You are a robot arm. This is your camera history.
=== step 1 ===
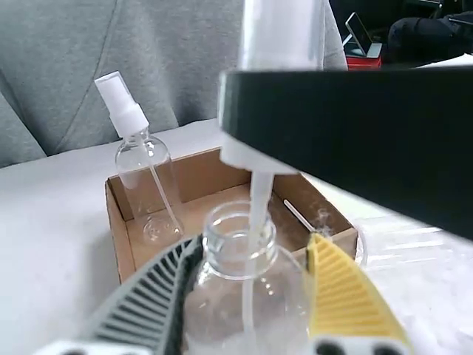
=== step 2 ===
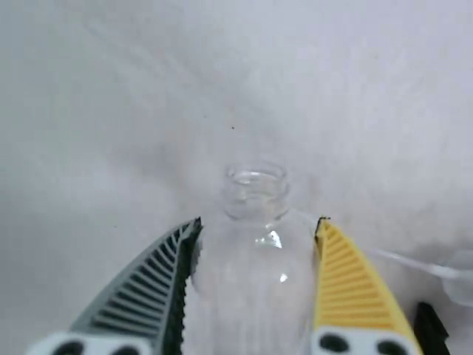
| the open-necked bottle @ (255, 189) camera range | 14.0cm |
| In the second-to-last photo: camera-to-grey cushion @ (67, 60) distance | 40.0cm |
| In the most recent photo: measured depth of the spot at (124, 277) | 9.7cm |
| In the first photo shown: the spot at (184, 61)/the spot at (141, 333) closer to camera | the spot at (141, 333) |
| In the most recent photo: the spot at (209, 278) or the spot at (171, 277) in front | the spot at (171, 277) |
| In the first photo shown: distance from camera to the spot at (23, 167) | 45.9cm |
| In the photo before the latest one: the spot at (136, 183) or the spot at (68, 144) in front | the spot at (136, 183) |
